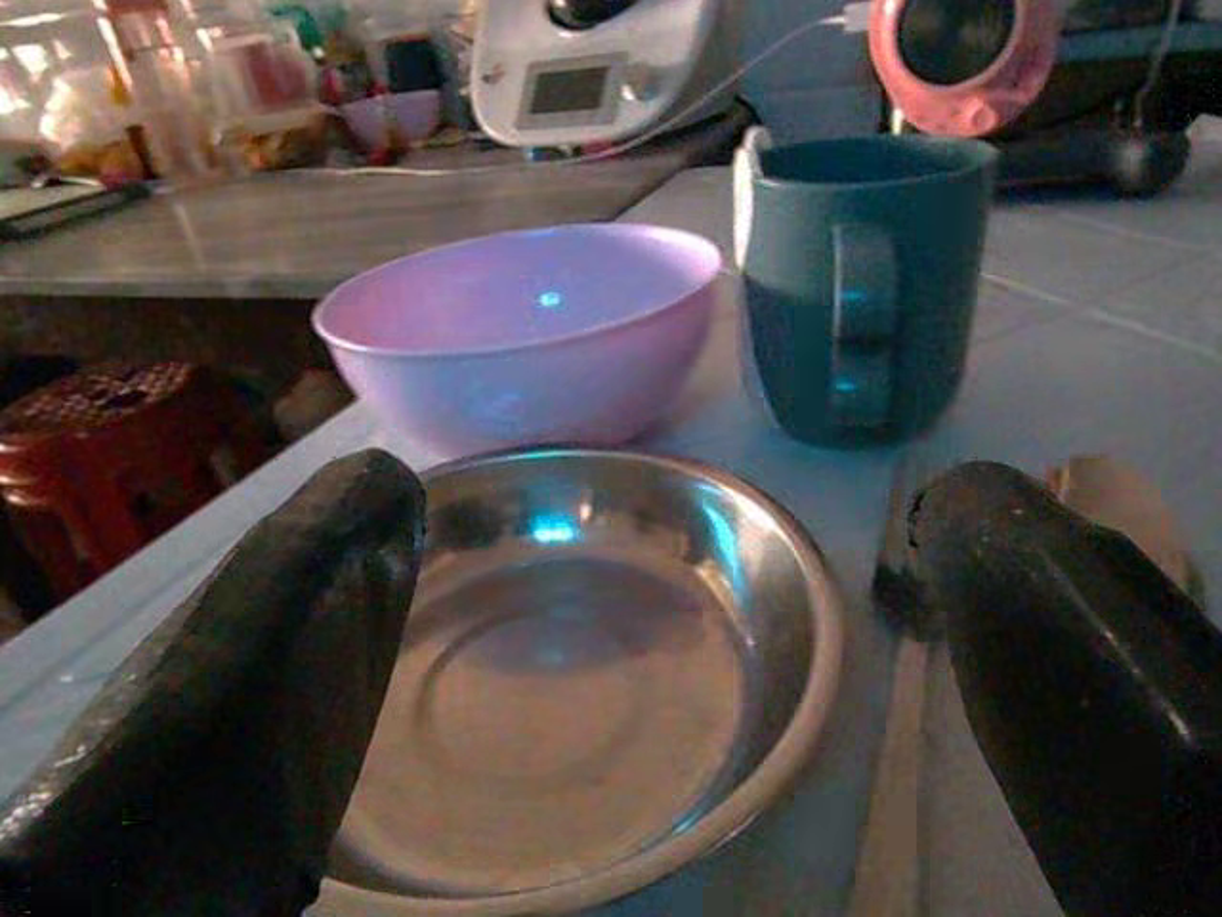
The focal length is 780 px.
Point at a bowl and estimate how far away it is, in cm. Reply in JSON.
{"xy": [520, 371], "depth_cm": 22.0}
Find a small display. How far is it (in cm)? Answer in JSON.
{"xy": [562, 90], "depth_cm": 84.8}
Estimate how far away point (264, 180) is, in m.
1.04
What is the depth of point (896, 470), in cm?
25.2
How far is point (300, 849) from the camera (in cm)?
6.8
